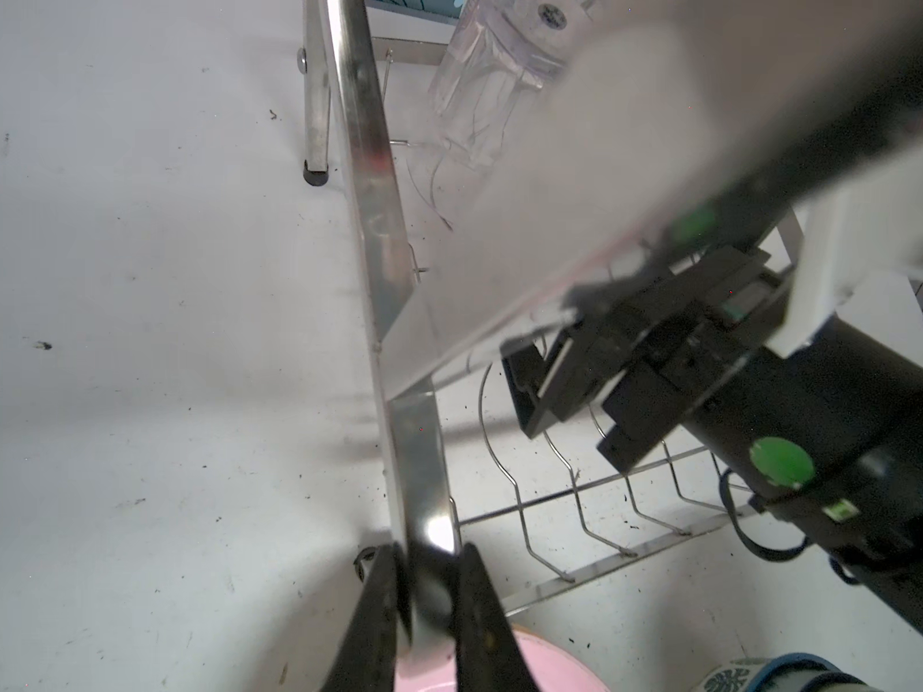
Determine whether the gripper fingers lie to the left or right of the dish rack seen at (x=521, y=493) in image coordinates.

left

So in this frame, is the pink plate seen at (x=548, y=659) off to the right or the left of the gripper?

right

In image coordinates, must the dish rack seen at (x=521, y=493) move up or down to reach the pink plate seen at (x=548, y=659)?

down

